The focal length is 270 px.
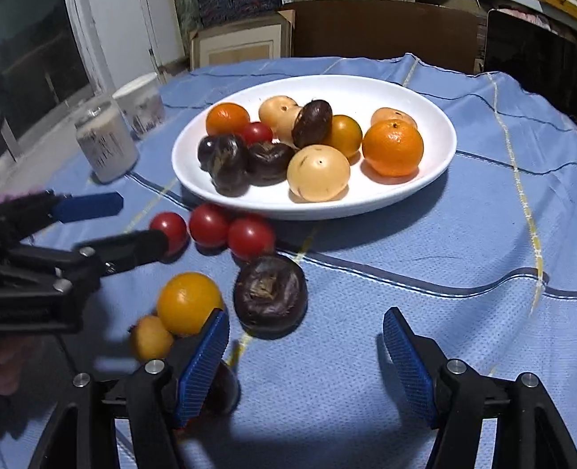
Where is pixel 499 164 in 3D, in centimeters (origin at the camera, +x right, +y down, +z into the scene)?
(20.9, -7.2, 20.8)

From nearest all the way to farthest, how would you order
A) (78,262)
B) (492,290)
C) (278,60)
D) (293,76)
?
(78,262) → (492,290) → (293,76) → (278,60)

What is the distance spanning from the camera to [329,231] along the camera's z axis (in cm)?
18.3

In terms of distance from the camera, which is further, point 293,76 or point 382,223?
point 293,76

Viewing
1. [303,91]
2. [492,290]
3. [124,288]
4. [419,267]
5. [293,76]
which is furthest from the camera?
[293,76]

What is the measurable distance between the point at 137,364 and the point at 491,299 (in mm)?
208

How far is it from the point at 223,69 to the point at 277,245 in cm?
56.6

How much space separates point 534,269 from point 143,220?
296mm

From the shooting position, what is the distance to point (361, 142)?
8.01 inches

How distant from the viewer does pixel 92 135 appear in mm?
236

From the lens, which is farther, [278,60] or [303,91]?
[278,60]

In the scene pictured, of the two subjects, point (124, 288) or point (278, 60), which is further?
point (278, 60)

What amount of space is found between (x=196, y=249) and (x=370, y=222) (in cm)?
12.4

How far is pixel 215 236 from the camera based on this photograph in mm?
172

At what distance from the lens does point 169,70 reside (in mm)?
1269

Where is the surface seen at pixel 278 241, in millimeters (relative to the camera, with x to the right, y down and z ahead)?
(-6, 5, 184)

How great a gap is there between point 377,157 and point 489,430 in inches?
7.33

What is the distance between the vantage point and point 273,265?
14.5cm

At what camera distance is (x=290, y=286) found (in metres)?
0.14

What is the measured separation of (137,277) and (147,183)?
0.12 meters

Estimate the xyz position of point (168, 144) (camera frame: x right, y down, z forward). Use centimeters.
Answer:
(-15.6, -11.6, 31.6)

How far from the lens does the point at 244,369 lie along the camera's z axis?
0.13 meters

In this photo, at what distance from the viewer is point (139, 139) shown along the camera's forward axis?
35.1 cm
